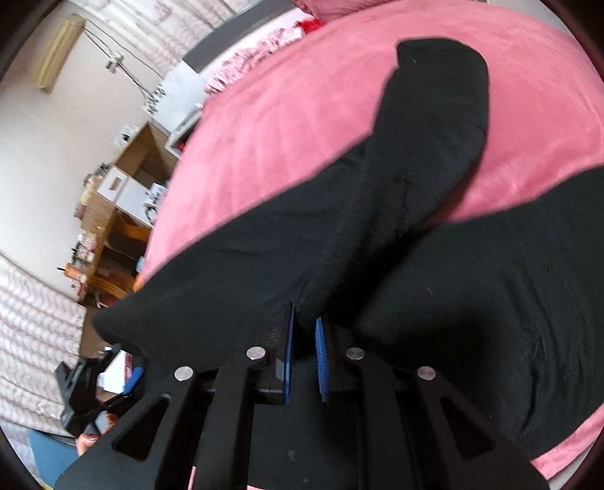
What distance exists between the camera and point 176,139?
4.819ft

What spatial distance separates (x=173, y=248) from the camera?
0.380 m

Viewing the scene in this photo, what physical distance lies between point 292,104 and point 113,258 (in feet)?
5.490

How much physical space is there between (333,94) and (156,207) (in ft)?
4.692

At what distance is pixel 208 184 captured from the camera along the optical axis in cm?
40.1

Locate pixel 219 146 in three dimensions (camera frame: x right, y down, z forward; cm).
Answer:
(-19.3, -24.2, 47.5)

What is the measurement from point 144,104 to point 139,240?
44.35 inches

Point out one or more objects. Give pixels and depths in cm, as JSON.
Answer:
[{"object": "pants", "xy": [378, 226], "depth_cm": 12.2}, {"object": "pink bed cover", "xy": [302, 113], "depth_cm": 32.8}]

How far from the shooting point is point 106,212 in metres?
1.087

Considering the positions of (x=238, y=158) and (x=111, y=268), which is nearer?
(x=238, y=158)

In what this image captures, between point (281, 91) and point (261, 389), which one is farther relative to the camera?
point (281, 91)

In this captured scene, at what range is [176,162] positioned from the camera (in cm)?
188.7

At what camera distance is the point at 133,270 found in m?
1.302

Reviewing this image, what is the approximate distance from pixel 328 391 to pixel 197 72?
191.2cm

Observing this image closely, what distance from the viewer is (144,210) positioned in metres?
1.298

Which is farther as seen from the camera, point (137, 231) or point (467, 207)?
point (137, 231)

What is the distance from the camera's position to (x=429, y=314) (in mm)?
114

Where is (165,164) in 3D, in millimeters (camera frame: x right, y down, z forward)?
(-1347, -854, 1872)
